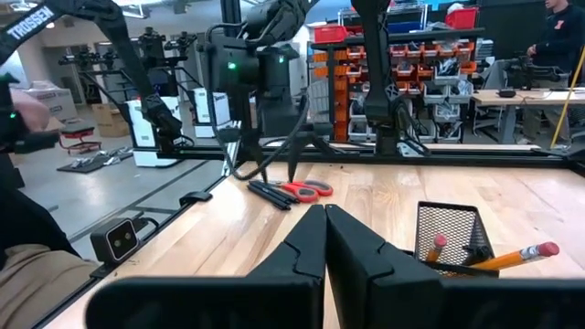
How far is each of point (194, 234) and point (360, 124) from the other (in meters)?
1.962

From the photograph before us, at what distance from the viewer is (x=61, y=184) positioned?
10.038ft

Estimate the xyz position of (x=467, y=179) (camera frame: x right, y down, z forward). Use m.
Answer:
(0.339, 0.027, 0.570)

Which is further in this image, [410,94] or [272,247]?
[410,94]

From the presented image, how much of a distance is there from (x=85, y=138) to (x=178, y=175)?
1873 mm

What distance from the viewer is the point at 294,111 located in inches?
16.73

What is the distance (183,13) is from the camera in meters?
4.060

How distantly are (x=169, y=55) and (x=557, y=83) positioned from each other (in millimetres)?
3573

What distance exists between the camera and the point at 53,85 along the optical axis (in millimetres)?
4157

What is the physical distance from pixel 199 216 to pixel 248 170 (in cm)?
21.6

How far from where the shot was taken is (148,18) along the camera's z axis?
13.587 ft

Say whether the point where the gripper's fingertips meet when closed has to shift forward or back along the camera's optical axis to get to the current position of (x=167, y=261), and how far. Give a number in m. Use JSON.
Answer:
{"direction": "forward", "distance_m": 0.276}

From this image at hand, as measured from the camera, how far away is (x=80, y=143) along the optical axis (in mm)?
3884

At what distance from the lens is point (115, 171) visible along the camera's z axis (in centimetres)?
333.1

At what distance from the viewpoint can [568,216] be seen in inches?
16.88

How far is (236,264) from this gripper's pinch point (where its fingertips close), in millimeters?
296

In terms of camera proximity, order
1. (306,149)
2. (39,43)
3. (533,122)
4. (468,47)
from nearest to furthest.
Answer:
(306,149)
(468,47)
(533,122)
(39,43)

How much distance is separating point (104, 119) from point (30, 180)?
1.216m

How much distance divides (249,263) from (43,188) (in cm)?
357.4

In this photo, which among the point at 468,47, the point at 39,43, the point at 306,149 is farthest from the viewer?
the point at 39,43

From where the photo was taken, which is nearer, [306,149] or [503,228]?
[503,228]

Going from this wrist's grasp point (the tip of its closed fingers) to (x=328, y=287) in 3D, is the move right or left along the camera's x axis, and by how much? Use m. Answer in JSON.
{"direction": "right", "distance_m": 0.028}

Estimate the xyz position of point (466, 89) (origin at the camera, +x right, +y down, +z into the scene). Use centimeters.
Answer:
(113.7, -50.3, 192.2)

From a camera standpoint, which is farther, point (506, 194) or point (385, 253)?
point (506, 194)

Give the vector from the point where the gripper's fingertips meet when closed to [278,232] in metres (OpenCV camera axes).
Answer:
(-0.033, 0.081, 0.329)

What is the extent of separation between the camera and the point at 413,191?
0.540 m

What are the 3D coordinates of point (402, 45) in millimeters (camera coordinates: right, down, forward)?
(776, -856, 2084)
